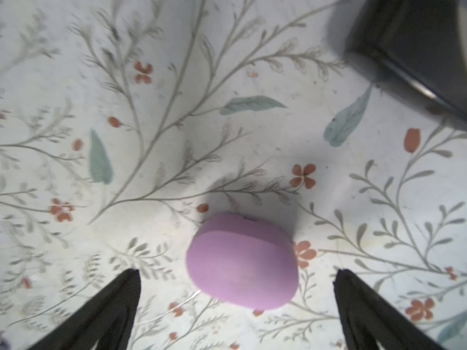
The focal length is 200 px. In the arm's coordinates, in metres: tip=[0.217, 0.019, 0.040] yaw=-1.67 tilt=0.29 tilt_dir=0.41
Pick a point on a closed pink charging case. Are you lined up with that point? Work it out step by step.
Closed pink charging case: pixel (242, 260)
Spot straight below the gripper: (243, 269)
Offset right in the picture: about 0.000 m
Offset up in the picture: about 0.004 m
Picture right, in the arm's axes = (cos(yaw), sin(yaw)) = (cos(-1.67), sin(-1.67)) = (-0.099, -0.995)
Picture up, in the arm's axes = (-sin(yaw), cos(yaw)) = (0.995, -0.099)
Move = offset right * picture right + offset up * picture up = 0.000 * (-0.099, -0.995) + 0.004 * (0.995, -0.099) = (0.004, 0.000) m
Goal = tip + move = (0.217, 0.019) + (0.004, 0.000) = (0.221, 0.019) m
Length of the move = sqrt(0.004^2 + 0.000^2) = 0.004 m
Lined up (within 0.02 m)? 0.004 < 0.02, so yes
